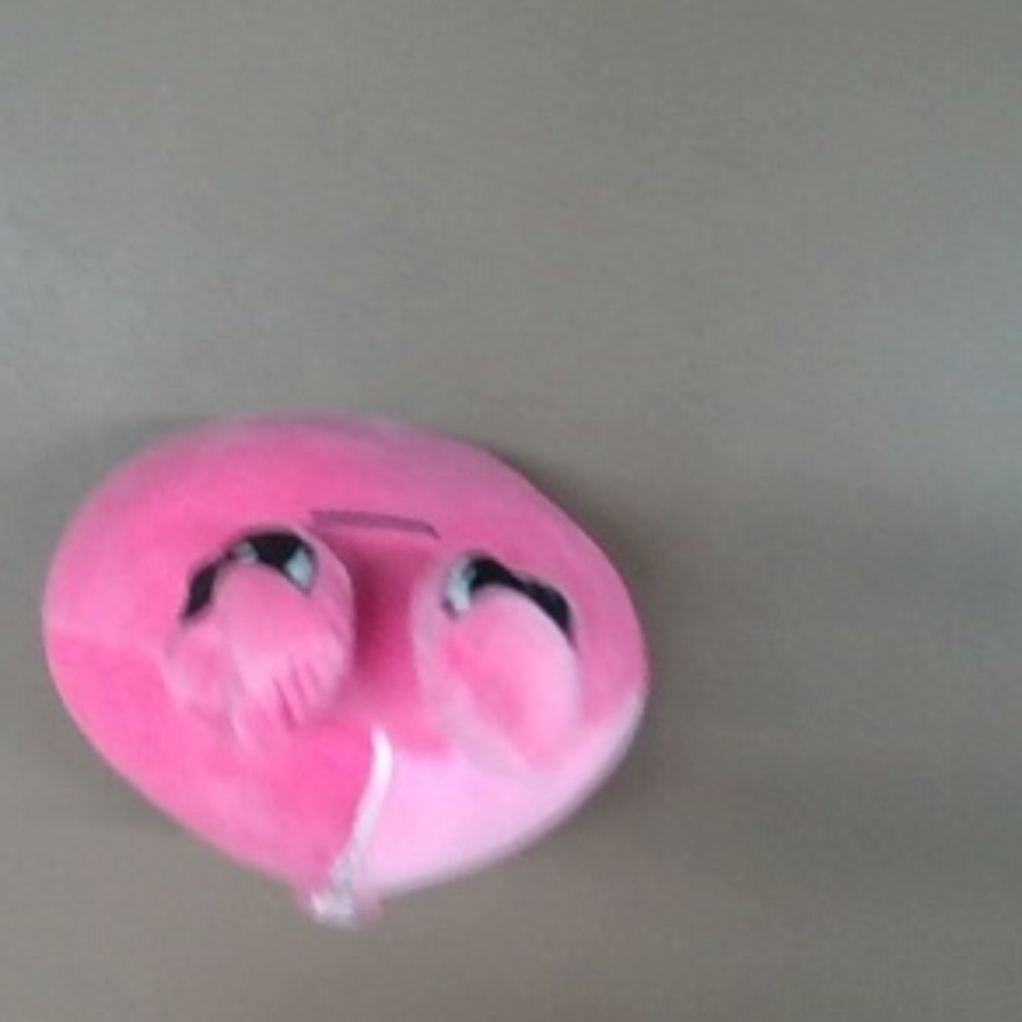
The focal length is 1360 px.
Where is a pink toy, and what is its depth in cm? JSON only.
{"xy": [341, 642], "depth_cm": 33.2}
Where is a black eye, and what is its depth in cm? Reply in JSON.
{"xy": [481, 572], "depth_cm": 33.8}
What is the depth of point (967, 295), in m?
0.472
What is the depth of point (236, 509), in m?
0.369
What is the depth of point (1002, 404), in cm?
47.9
